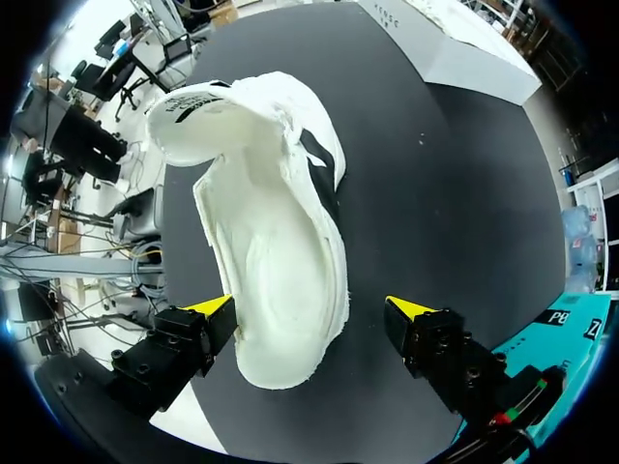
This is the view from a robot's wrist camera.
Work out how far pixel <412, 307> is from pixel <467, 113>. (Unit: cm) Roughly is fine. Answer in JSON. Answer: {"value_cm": 31}
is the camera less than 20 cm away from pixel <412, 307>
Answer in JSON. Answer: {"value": true}
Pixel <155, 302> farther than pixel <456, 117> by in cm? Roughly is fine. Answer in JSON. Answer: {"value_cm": 48}
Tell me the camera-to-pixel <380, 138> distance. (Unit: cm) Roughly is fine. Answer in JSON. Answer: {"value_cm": 21}
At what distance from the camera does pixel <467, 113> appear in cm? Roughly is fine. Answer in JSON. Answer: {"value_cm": 20}
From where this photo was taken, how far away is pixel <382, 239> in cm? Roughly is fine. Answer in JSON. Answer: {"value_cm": 20}
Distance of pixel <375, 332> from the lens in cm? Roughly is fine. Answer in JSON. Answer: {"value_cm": 18}
